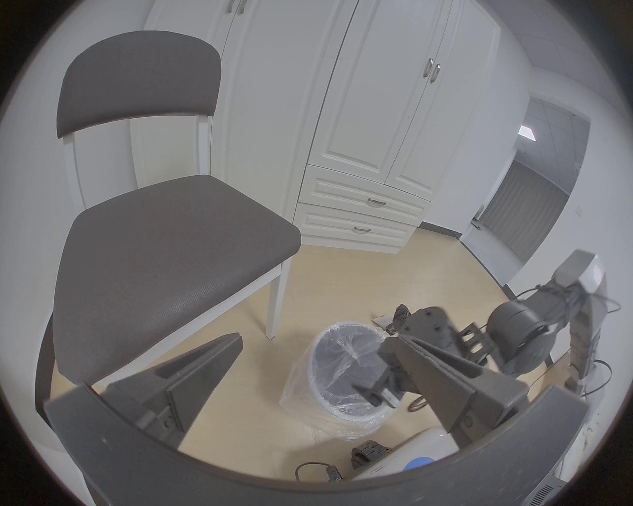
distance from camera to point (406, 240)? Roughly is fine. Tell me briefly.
Roughly 43 in from the viewpoint.
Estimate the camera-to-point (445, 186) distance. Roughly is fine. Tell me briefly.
It's 57 in away.
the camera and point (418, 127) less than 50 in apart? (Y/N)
Y
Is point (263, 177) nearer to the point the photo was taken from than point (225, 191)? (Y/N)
N
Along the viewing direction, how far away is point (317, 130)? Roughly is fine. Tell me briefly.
I'd estimate 23 in.
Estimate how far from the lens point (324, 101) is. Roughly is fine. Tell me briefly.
It's 20 in away.
